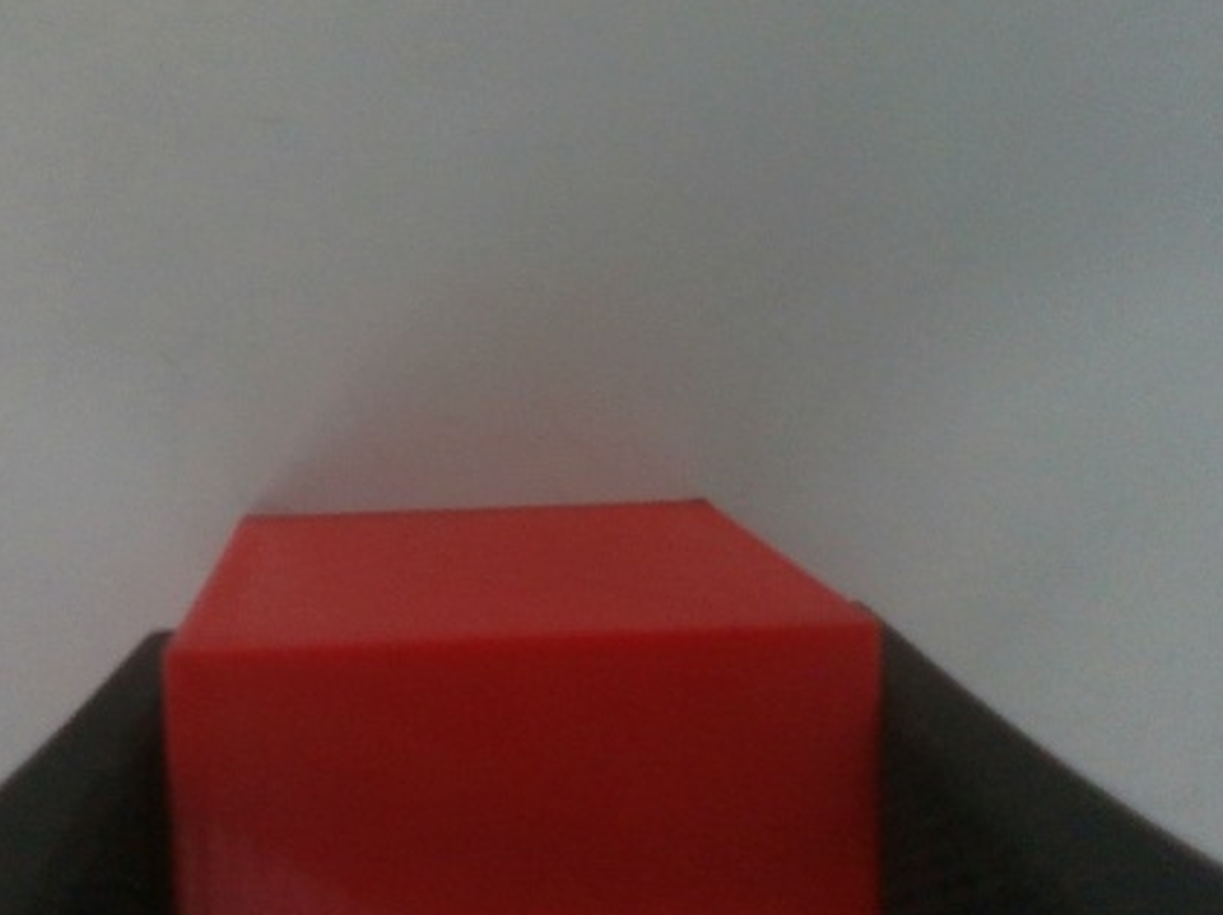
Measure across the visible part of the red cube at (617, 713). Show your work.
True span ≈ 5.2 cm
Edge pixels: (169, 713), (875, 713)
Span in the image = 875 - 169 = 706 px
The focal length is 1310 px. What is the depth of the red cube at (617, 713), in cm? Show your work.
Depth = focal length × true span / span in the image = 1310 × 5.2 / 706 = 9.6 cm
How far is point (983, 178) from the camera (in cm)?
13.9
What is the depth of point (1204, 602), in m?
0.147
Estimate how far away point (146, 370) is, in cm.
13.5
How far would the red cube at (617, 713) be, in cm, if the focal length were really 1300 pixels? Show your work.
Depth = focal length × true span / span in the image = 1300 × 5.2 / 706 = 9.6 cm
